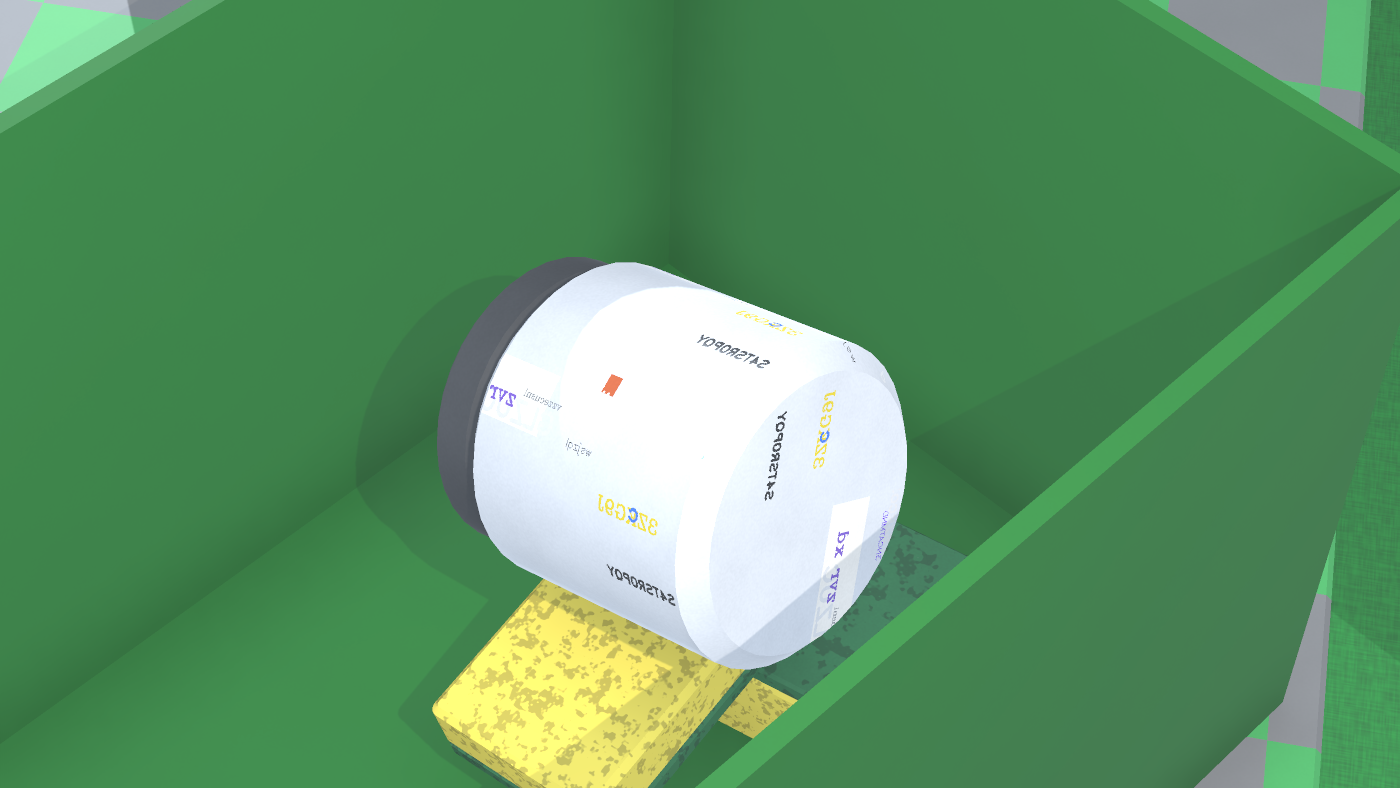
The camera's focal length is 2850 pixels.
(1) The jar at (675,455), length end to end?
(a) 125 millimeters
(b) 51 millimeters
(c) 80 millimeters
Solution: (a)
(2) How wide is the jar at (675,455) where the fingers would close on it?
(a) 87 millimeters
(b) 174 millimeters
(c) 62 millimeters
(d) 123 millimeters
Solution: (a)
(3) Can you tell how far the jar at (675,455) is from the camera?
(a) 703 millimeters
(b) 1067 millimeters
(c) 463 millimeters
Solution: (a)
